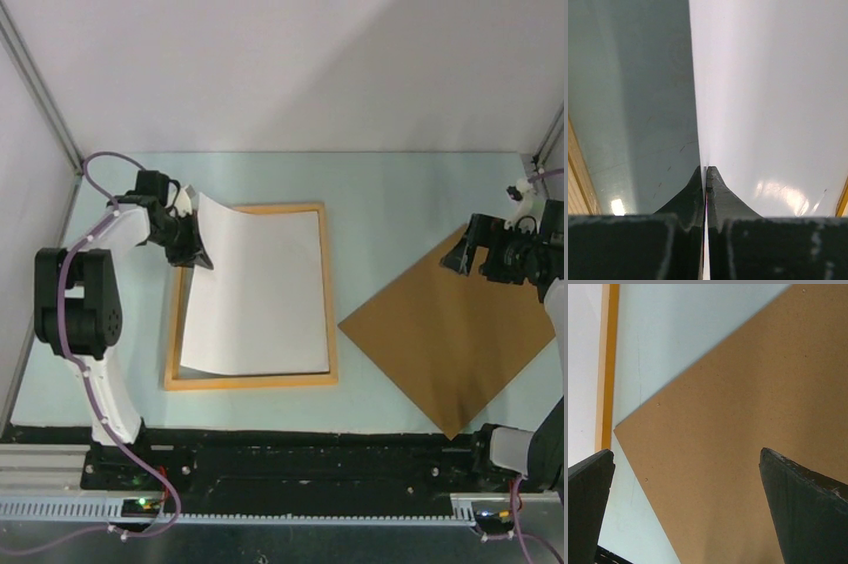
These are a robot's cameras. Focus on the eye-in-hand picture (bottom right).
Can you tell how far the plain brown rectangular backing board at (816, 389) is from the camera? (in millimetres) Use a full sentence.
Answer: The distance between the lens and the plain brown rectangular backing board at (816, 389) is 273 millimetres.
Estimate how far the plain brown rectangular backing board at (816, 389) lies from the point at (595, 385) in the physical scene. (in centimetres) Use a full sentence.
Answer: The point at (595, 385) and the plain brown rectangular backing board at (816, 389) are 31.8 centimetres apart.
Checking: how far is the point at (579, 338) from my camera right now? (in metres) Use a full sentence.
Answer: The point at (579, 338) lies at roughly 0.397 metres from the camera.
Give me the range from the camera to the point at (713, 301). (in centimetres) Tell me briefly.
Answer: The point at (713, 301) is at a depth of 31.1 centimetres.
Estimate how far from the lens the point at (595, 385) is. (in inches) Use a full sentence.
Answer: Relative to the camera, the point at (595, 385) sits at a depth of 15.3 inches.
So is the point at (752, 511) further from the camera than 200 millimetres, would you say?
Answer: yes
